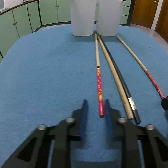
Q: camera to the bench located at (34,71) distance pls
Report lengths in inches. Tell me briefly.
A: 6.7 inches.
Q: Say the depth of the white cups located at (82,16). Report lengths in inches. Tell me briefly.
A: Somewhere near 7.7 inches.
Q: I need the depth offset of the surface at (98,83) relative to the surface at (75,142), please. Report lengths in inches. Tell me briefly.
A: About 1.8 inches further away.
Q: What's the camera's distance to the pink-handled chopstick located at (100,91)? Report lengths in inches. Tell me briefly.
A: The pink-handled chopstick located at (100,91) sits about 5.2 inches away.
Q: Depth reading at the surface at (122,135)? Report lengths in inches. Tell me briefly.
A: Roughly 2.4 inches.
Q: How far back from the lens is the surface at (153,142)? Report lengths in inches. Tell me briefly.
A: About 1.7 inches.
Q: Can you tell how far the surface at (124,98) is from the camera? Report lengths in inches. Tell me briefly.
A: Roughly 4.8 inches.
